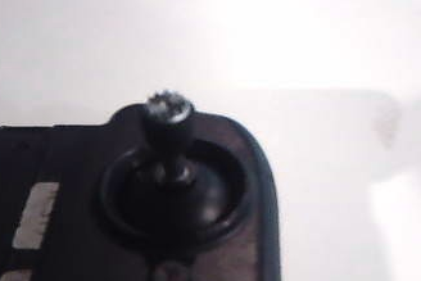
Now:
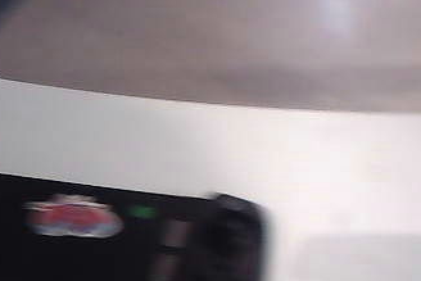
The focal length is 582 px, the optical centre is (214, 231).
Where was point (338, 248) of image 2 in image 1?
[397, 184]
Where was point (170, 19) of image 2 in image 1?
out of view
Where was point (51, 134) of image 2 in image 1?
out of view
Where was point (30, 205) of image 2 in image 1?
out of view
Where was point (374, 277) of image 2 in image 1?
out of view
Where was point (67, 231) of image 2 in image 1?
out of view
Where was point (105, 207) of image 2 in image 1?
out of view
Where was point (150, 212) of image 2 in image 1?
out of view
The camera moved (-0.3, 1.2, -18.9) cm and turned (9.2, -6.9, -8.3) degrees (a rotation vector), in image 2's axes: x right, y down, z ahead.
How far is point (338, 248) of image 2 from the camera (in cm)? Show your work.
In image 1: (397, 184)
Lens distortion: small
With the camera's turn undone = (397, 184) rotated by (-9.2, 6.9, 8.3) degrees = (476, 311)
Disparity in x = 476 - 338 = 138 px
Pixels from centre = 476 - 214 = 262 px
Depth = (focal length * move right - pixels from centre * move ahead) / disparity = (582 * (-0.3) - 262 * (-18.9)) / 138 = (-174.6 - (-4951.8)) / 138 = 4777.2 / 138 = 34.6 cm
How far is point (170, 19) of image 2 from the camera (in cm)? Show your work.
In image 1: out of view, so can't triangulate
Depth: about 204.5 cm
